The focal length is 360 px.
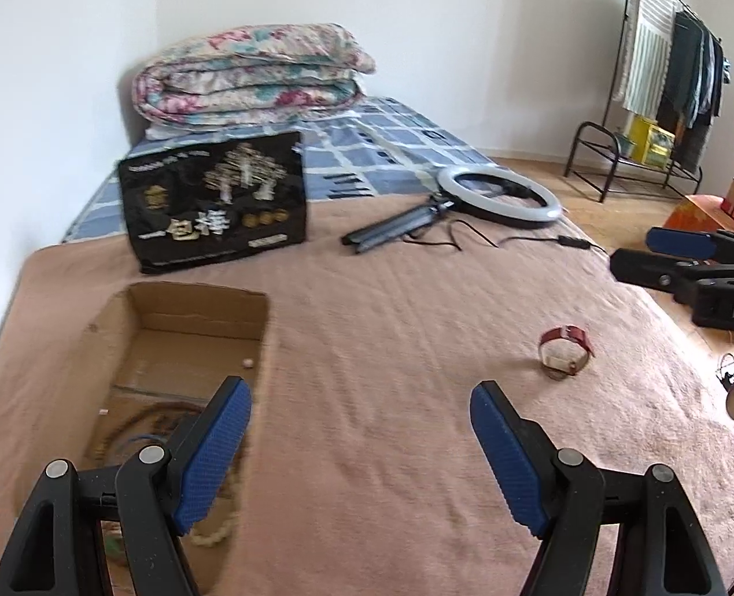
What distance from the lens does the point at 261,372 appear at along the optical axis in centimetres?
24.2

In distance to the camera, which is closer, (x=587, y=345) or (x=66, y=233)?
(x=587, y=345)

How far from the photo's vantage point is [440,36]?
4.285 ft

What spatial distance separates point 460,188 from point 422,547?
0.54 metres

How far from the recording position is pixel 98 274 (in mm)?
389

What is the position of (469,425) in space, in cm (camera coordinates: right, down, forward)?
(8.9, 11.1, 28.8)

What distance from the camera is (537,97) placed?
162.2cm

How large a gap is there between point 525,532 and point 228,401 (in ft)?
0.83

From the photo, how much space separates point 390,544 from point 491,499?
8.7 centimetres

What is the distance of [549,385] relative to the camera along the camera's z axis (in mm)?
322

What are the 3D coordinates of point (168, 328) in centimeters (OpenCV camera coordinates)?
(-20.5, 3.2, 32.9)

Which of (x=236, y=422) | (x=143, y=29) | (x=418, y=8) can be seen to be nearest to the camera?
(x=236, y=422)

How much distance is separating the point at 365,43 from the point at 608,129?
1.54m

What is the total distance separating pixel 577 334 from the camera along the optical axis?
306 mm

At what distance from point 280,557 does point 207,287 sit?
235 mm

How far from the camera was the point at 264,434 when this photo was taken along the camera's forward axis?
269 mm

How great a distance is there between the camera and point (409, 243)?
0.49 m

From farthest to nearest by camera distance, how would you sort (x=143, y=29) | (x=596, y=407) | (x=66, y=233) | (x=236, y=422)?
1. (x=143, y=29)
2. (x=66, y=233)
3. (x=596, y=407)
4. (x=236, y=422)

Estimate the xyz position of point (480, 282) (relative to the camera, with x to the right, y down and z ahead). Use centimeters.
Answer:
(14.4, -2.0, 44.0)

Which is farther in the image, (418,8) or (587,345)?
(418,8)

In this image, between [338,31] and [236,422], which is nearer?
[236,422]

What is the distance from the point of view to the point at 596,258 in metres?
0.52

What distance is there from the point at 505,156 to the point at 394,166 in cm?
143.5
